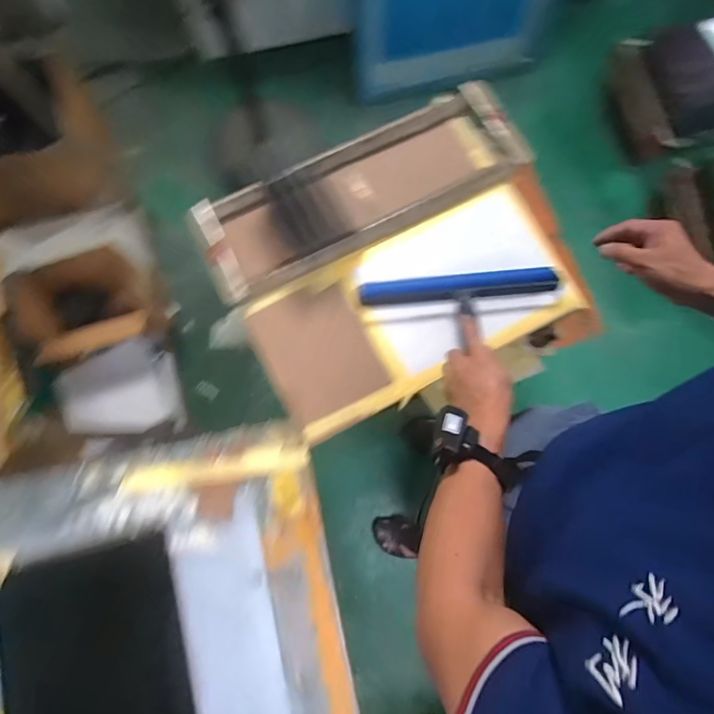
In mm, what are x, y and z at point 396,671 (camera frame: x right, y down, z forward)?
(121, 955, 1304)

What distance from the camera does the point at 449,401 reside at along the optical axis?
1.831 feet

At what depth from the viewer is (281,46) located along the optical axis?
1.407 meters

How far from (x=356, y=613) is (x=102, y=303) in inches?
46.52

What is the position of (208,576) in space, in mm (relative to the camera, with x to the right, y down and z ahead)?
(-180, 266, 520)

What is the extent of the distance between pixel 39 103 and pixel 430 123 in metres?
1.005

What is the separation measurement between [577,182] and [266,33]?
1.207 metres

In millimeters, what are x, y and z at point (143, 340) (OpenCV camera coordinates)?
(-602, -46, 1209)

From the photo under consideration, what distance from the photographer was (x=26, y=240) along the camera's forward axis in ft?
4.526

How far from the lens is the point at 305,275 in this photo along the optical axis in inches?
27.14

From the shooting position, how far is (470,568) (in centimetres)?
35.2

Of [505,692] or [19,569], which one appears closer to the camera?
[505,692]

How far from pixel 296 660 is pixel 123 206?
1.478 metres

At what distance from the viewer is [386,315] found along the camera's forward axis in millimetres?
669

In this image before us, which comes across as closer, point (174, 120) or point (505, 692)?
point (505, 692)

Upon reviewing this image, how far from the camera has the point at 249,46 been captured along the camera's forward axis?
1.351m

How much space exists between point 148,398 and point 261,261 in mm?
726

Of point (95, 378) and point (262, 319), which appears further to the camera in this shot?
point (95, 378)

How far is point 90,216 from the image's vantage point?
143.2 cm

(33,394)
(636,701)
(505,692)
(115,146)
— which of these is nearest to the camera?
(636,701)

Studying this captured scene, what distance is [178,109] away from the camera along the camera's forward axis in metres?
1.415

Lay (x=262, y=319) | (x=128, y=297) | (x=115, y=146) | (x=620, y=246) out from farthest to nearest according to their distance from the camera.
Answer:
(x=115, y=146) → (x=128, y=297) → (x=262, y=319) → (x=620, y=246)

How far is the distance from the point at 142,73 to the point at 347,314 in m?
1.258
